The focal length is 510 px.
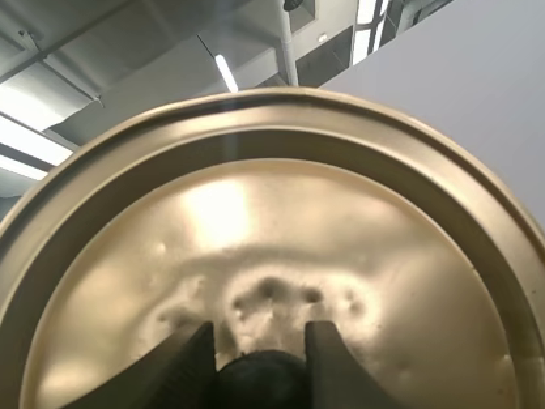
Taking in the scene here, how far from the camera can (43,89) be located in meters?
1.73

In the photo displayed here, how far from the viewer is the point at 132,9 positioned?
159.7cm

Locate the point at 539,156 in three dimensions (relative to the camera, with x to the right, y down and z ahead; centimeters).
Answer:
(18.1, -3.3, 33.1)

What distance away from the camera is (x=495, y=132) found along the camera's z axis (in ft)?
1.11

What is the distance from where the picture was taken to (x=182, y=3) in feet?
5.48

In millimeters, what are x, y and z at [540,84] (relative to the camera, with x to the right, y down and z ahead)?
(191, -86, 347)

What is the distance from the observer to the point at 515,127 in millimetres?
340

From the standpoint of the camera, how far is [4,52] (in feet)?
5.01

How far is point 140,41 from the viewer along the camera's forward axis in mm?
1740

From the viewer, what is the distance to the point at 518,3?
0.37m

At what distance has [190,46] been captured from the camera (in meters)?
1.87
